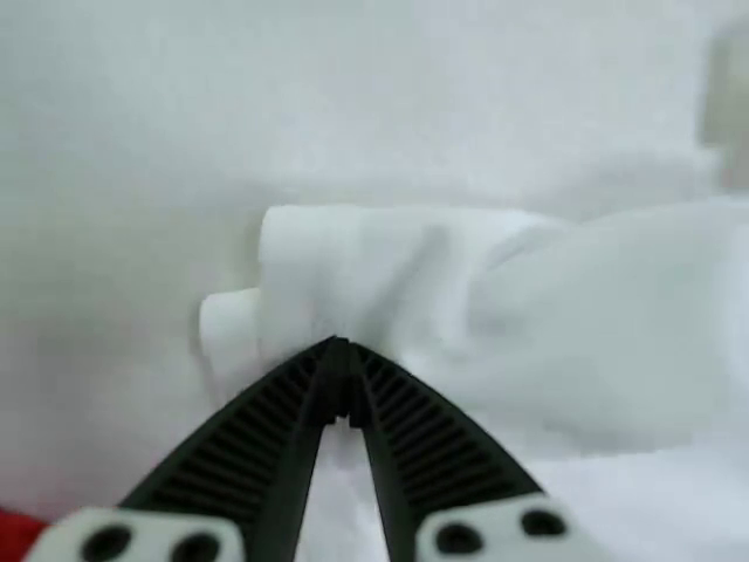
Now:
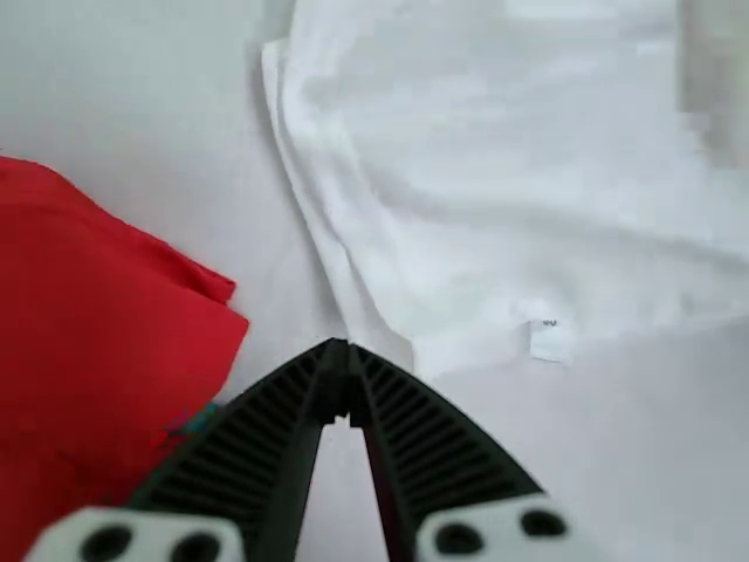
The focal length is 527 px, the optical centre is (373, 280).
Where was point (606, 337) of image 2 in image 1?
out of view
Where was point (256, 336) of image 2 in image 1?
out of view
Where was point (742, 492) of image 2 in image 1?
out of view
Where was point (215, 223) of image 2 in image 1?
hidden
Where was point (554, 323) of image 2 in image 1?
out of view
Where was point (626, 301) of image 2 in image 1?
out of view
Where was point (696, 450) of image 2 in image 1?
out of view
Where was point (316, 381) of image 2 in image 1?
on the gripper
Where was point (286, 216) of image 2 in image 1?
hidden
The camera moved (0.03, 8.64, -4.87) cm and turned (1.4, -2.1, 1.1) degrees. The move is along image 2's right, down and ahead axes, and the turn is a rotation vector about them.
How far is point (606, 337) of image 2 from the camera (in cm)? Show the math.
Match in image 1: out of view, so can't triangulate
Depth: about 19.8 cm
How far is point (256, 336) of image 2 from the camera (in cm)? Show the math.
Match in image 1: out of view, so can't triangulate
Depth: about 20.4 cm
